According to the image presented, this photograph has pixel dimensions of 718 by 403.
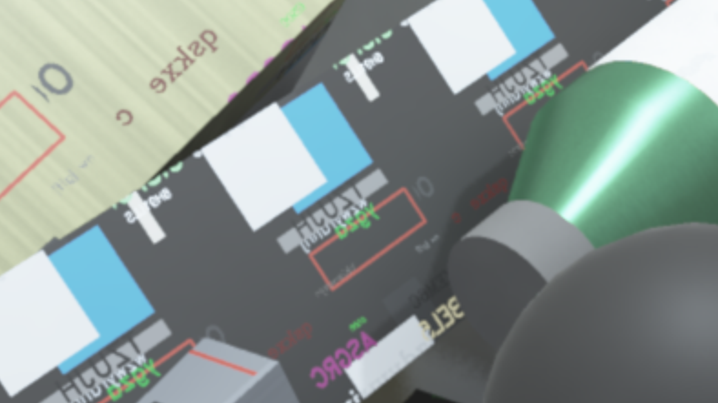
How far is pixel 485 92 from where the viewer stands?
0.37 m

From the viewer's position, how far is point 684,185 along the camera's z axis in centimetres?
32.9

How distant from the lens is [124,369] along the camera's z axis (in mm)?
314

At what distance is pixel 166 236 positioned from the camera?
0.33 meters

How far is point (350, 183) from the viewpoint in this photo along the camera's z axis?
0.35 m

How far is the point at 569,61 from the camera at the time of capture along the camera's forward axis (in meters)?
0.39

